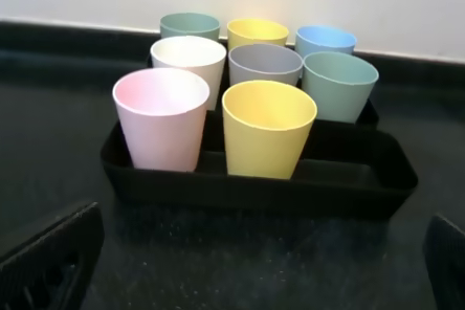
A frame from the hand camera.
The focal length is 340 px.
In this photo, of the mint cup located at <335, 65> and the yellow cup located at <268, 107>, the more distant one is the mint cup.
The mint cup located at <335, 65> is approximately 0.066 meters in width.
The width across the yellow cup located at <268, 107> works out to 0.064 meters.
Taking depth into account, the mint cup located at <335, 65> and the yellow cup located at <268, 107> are 0.119 meters apart.
